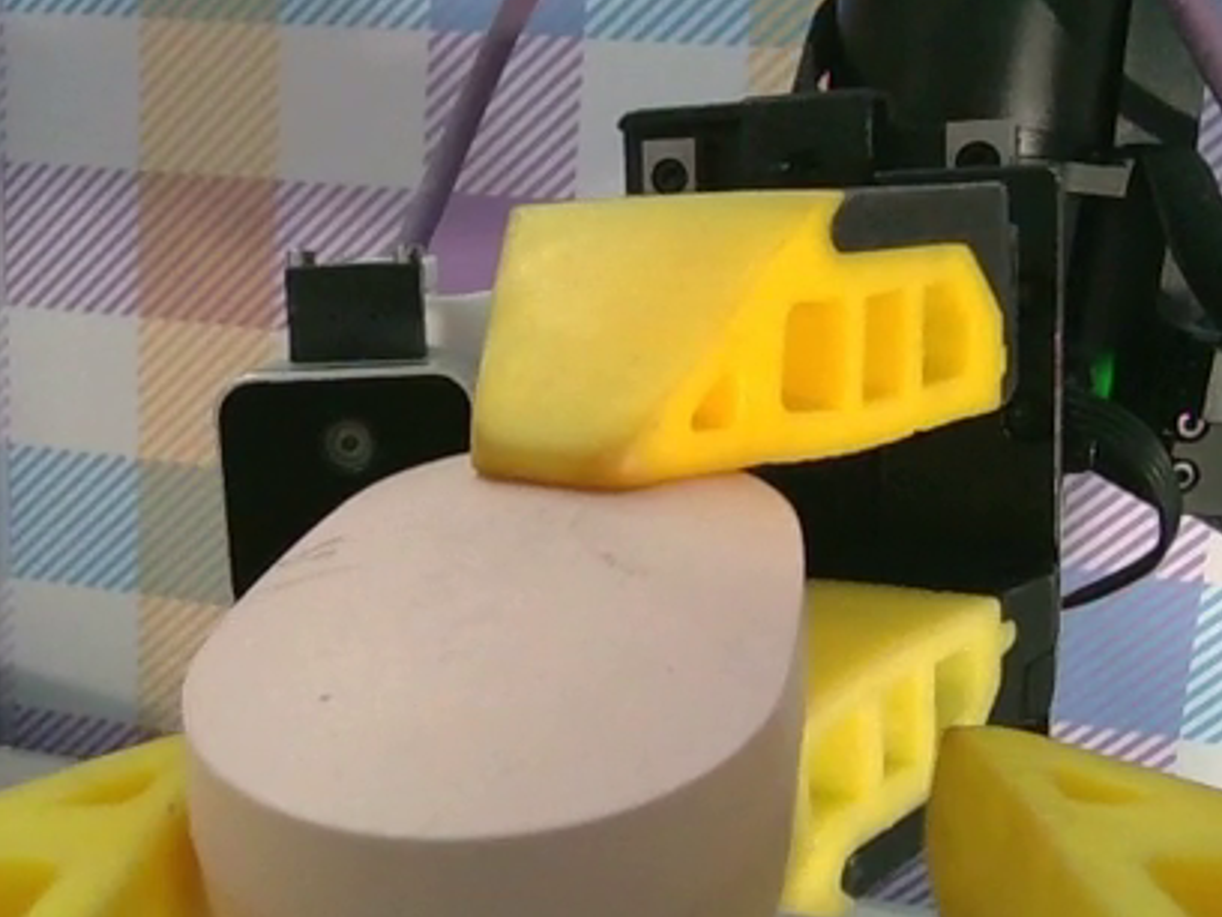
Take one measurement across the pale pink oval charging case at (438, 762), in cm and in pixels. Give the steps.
True size ≈ 3.6 cm
Edges: (193, 762), (798, 762)
Size in pixels = 798 - 193 = 605 px
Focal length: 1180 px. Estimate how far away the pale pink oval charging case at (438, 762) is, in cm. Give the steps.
Distance = focal length * true size / size in pixels = 1180 * 3.6 / 605 = 7.0 cm
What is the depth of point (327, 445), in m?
0.185
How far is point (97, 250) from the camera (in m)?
0.710
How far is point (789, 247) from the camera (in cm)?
10.5
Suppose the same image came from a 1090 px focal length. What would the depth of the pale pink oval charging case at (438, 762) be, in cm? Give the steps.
Distance = focal length * true size / size in pixels = 1090 * 3.6 / 605 = 6.5 cm
